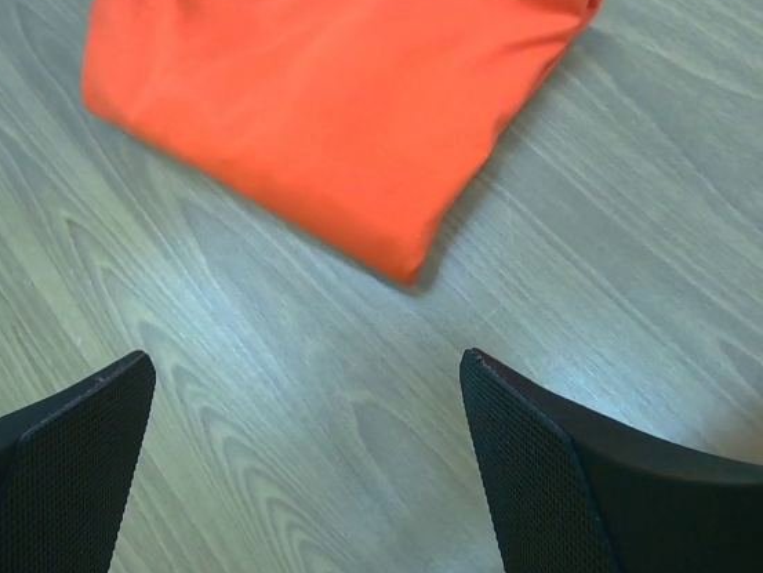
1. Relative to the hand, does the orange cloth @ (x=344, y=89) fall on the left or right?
right
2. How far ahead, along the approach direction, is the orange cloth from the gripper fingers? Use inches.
7.1 in
